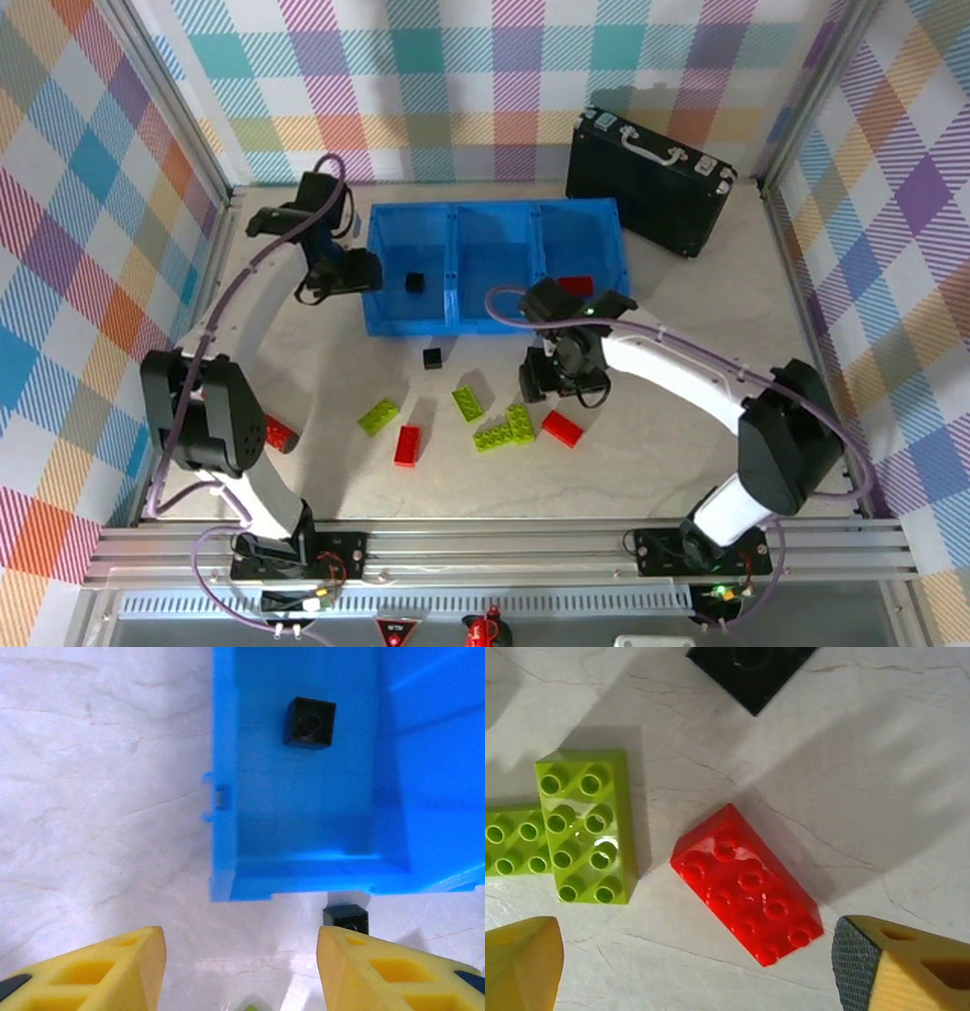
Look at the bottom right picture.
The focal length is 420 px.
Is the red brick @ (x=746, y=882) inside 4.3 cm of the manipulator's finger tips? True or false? false
